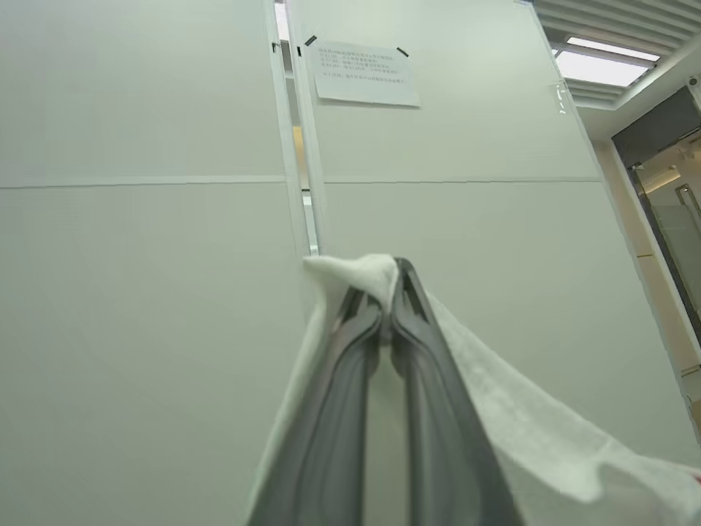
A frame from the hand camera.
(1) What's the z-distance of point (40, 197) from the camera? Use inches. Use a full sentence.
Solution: The distance from the camera to point (40, 197) is 26.3in.
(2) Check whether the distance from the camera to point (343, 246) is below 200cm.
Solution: yes
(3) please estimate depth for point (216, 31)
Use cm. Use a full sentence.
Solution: The z-distance from the camera to point (216, 31) is 84.9cm.
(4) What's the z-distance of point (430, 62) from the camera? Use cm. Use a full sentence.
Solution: Point (430, 62) appears at a camera distance of 101.4cm.
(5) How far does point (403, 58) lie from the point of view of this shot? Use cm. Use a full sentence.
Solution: Point (403, 58) is at a depth of 98.5cm.
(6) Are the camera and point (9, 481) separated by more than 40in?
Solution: no
